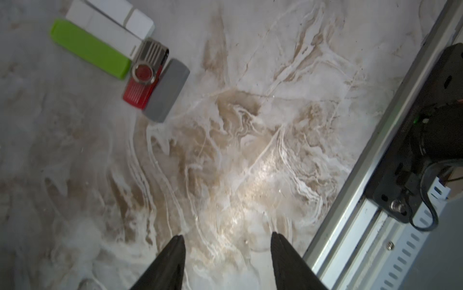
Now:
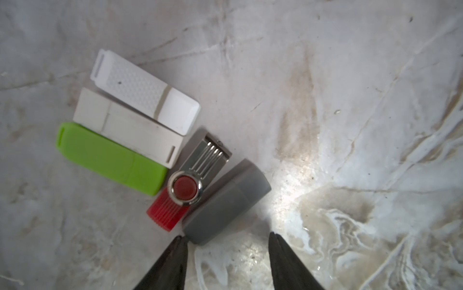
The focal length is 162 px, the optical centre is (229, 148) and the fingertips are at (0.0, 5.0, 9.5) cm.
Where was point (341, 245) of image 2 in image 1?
[243, 130]
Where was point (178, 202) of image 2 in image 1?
[138, 82]
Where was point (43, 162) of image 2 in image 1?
[35, 48]
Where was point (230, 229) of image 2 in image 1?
[172, 112]
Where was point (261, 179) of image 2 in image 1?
[186, 70]
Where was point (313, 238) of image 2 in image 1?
[226, 123]
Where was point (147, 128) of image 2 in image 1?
[118, 31]
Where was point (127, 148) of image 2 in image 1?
[102, 42]
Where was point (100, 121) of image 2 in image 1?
[85, 22]
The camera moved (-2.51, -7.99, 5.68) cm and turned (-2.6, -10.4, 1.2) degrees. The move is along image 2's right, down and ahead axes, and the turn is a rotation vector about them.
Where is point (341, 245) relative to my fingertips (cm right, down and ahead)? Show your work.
Match in image 1: (243, 130)
Lens distortion: small
Corrected for the turn = (243, 130) rotated by (2.6, 10.4, -1.2) degrees = (273, 121)
Shift in y = 121 - 245 = -124 px
Pixels from centre = 121 - 148 = -27 px
Depth = (focal length · move down - pixels from centre · move ahead) / shift = (162 · (-7.99) - (-27) · 5.68) / (-124) = (-1294.38 - (-153.36)) / (-124) = -1141.02 / (-124) = 9.2 cm
Right of the camera ≈ 6.4 cm
Down from the camera ≈ 5.2 cm
Offset = (right, down, depth) - fingertips = (6.4, 5.2, 9.2) - (0.0, 5.0, 9.5) = (6.4, 0.2, -0.3) cm
Is that point where the fingertips would close? no
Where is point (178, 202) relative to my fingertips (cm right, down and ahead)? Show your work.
Match in image 1: (138, 82)
Lens distortion: small
Corrected for the turn = (138, 82) rotated by (2.6, 10.4, -1.2) degrees = (171, 80)
Shift in y = 80 - 202 = -122 px
Pixels from centre = 80 - 148 = -68 px
Depth = (focal length · move down - pixels from centre · move ahead) / shift = (162 · (-7.99) - (-68) · 5.68) / (-122) = (-1294.38 - (-386.24)) / (-122) = -908.14 / (-122) = 7.4 cm
Right of the camera ≈ -2.3 cm
Down from the camera ≈ 2.3 cm
Offset = (right, down, depth) - fingertips = (-2.3, 2.3, 7.4) - (0.0, 5.0, 9.5) = (-2.3, -2.7, -2.1) cm
Is that point where the fingertips would close? no
